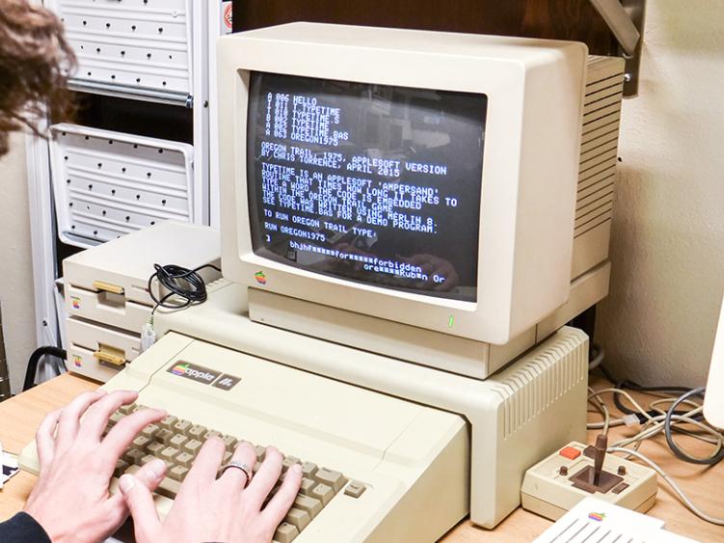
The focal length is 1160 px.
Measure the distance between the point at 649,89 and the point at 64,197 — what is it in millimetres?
1106

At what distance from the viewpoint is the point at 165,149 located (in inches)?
79.4

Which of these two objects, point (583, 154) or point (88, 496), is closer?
point (88, 496)

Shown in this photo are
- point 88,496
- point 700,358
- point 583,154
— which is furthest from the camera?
point 700,358

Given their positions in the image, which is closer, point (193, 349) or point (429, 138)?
point (429, 138)

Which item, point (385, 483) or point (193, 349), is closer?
point (385, 483)

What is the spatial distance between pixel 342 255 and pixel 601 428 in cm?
47

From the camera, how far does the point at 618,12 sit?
1.48m

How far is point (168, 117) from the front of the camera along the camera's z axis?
2.09 m

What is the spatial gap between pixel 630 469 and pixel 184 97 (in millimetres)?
960

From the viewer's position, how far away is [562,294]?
143cm

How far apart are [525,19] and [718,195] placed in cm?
36

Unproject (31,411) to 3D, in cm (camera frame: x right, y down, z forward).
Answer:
(-46, 20, 159)

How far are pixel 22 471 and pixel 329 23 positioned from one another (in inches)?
30.0

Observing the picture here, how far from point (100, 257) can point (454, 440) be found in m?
0.67

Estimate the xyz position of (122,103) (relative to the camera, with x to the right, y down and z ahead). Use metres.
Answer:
(-0.45, -0.31, 2.14)

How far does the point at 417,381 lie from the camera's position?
137 cm

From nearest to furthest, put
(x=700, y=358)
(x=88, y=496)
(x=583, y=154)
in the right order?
(x=88, y=496)
(x=583, y=154)
(x=700, y=358)

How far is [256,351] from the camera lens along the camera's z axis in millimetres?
1486

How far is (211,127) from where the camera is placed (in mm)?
1947

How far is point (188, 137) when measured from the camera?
2.07 m

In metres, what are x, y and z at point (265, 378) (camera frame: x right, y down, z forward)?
(-0.12, 0.13, 1.44)

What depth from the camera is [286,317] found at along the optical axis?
1.50 m
